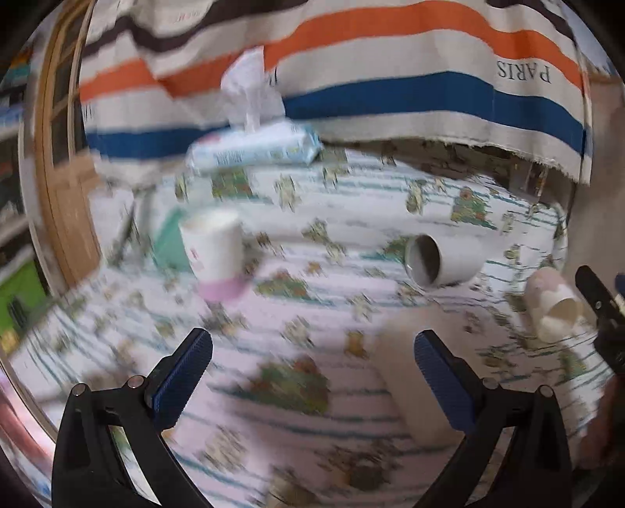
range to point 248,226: 382 mm.
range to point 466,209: 323 mm.
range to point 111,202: 345 mm.
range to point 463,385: 62 mm.
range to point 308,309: 289 mm.
